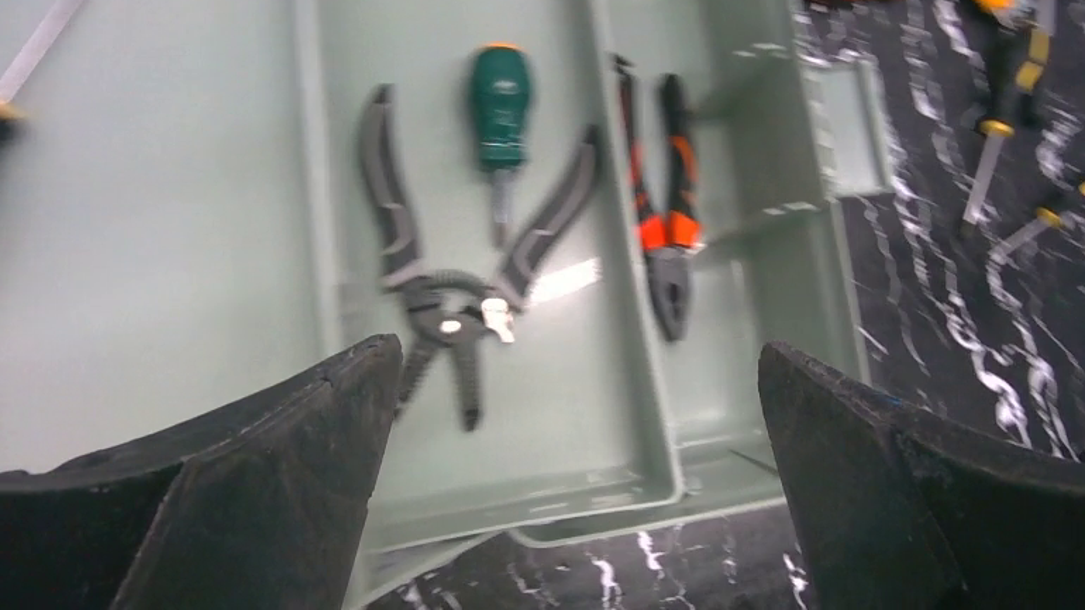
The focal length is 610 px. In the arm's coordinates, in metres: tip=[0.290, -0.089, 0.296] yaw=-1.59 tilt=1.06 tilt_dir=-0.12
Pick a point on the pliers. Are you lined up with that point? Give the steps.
Pliers: at (670, 235)
Spot straight below the gripper: (525, 367)
Offset right in the image ≈ 0.110 m
Offset up in the image ≈ 0.097 m
Image right, in the arm's axes = (cos(yaw), sin(yaw)) = (cos(-1.59), sin(-1.59)) = (-0.019, -1.000)
Image up, in the arm's axes = (-sin(yaw), cos(yaw)) = (1.000, -0.019)
Move = offset right × image right + offset up × image up = 0.110 × (-0.019, -1.000) + 0.097 × (1.000, -0.019) = (0.095, -0.112) m
New position = tip + move = (0.290, -0.089) + (0.095, -0.112) = (0.385, -0.201) m
Distance to move = √(0.095² + (-0.112)²) = 0.147 m
Lined up (within 0.02 m)? 0.147 ≥ 0.02, so no
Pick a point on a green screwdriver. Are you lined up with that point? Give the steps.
Green screwdriver: at (499, 82)
Spot straight below the gripper: (525, 367)
Offset right in the image ≈ -0.018 m
Offset up in the image ≈ 0.135 m
Image right, in the arm's axes = (cos(yaw), sin(yaw)) = (cos(-1.59), sin(-1.59)) = (-0.019, -1.000)
Image up, in the arm's axes = (-sin(yaw), cos(yaw)) = (1.000, -0.019)
Move = offset right × image right + offset up × image up = -0.018 × (-0.019, -1.000) + 0.135 × (1.000, -0.019) = (0.135, 0.015) m
New position = tip + move = (0.290, -0.089) + (0.135, 0.015) = (0.425, -0.074) m
Distance to move = √(0.135² + 0.015²) = 0.136 m
Lined up (within 0.02 m)? 0.136 ≥ 0.02, so no
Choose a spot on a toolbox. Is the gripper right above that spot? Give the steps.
Toolbox: at (213, 275)
Spot straight below the gripper: (525, 367)
Offset right in the image ≈ -0.124 m
Offset up in the image ≈ 0.032 m
Image right, in the arm's axes = (cos(yaw), sin(yaw)) = (cos(-1.59), sin(-1.59)) = (-0.019, -1.000)
Image up, in the arm's axes = (-sin(yaw), cos(yaw)) = (1.000, -0.019)
Move = offset right × image right + offset up × image up = -0.124 × (-0.019, -1.000) + 0.032 × (1.000, -0.019) = (0.034, 0.123) m
New position = tip + move = (0.290, -0.089) + (0.034, 0.123) = (0.324, 0.034) m
Distance to move = √(0.034² + 0.123²) = 0.128 m
Lined up (within 0.02 m)? 0.128 ≥ 0.02, so no
